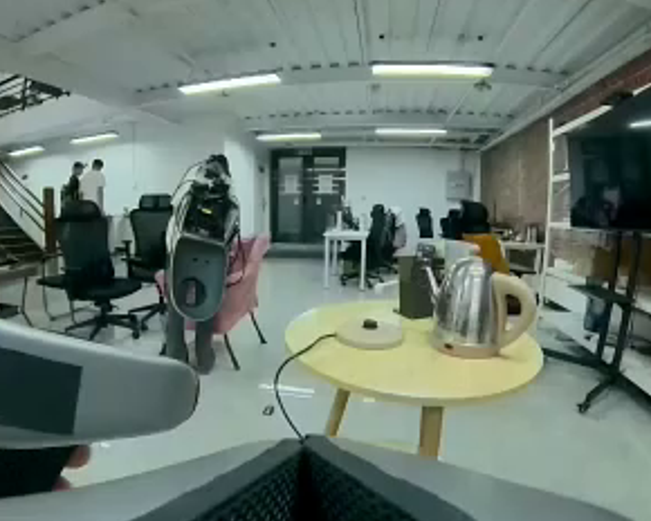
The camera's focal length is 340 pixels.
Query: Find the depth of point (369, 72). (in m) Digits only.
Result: 3.96
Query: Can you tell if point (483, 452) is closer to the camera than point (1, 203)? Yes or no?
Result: yes
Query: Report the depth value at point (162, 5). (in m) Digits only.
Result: 2.17
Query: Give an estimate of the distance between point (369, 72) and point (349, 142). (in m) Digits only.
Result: 1.72
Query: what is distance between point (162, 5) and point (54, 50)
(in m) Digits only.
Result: 1.88
